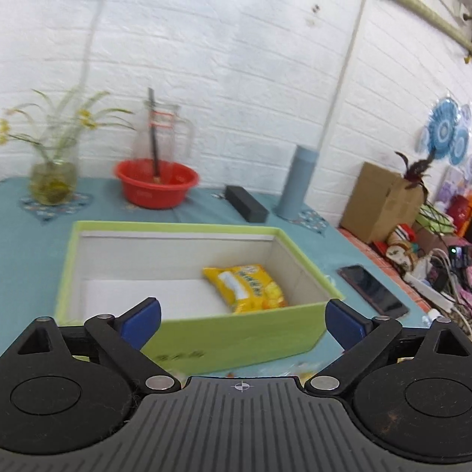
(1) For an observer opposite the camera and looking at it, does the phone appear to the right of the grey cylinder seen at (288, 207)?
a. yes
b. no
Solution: b.
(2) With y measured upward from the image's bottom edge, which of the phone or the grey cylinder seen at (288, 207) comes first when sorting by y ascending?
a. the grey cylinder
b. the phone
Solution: b.
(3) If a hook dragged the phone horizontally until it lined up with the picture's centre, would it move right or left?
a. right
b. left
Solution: b.
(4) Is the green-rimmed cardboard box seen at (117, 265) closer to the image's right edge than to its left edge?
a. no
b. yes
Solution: a.
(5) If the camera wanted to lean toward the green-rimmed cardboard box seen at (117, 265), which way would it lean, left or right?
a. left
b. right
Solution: a.
